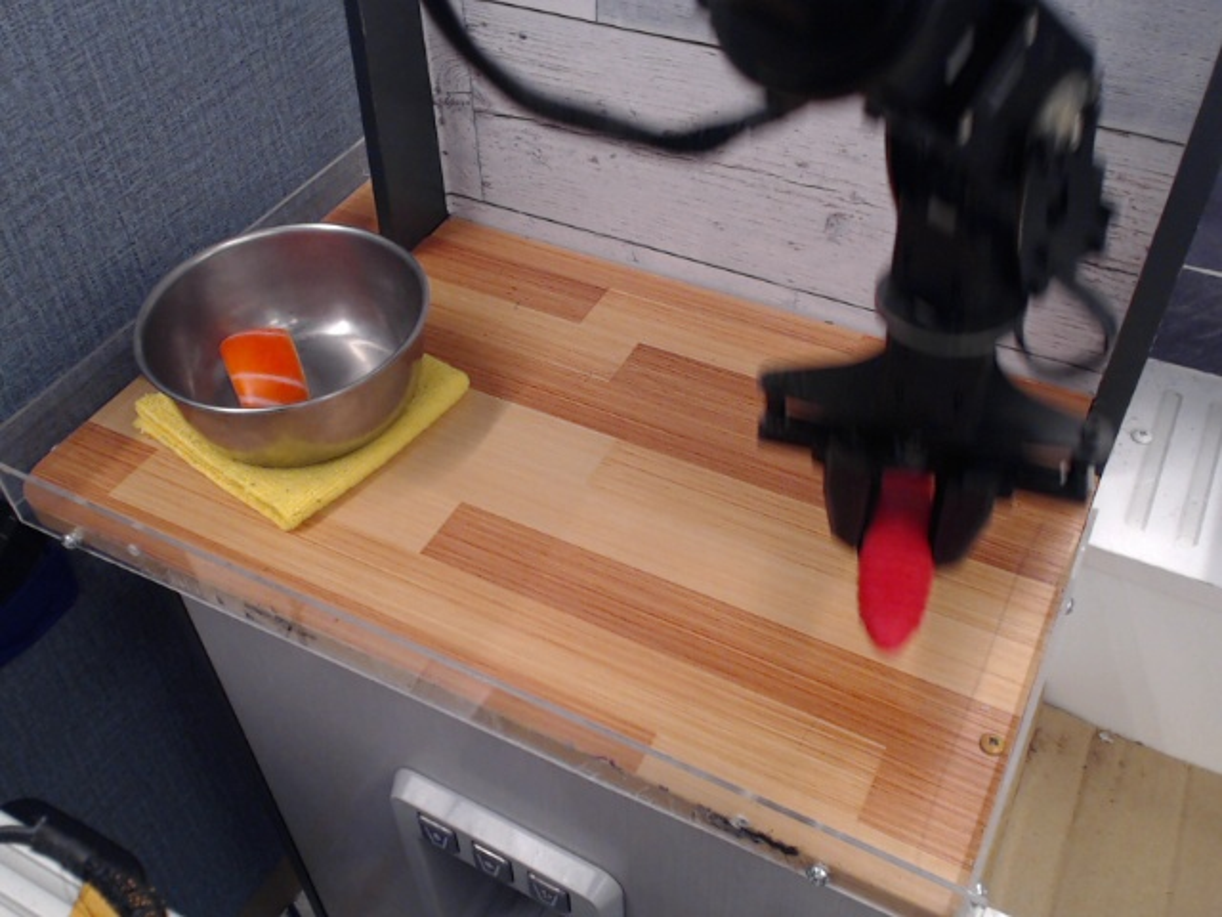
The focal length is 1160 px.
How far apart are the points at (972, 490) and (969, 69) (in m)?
0.156
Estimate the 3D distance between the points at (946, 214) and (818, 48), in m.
0.105
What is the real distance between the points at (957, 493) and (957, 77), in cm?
15.8
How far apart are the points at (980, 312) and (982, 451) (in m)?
0.064
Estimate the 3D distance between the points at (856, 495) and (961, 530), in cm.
3.5
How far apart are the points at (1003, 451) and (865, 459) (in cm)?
4.1
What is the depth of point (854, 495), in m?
0.374
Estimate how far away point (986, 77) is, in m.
0.231
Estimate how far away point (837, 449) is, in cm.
36.3
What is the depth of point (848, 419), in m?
0.365
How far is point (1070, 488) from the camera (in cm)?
35.5
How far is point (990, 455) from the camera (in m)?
0.354
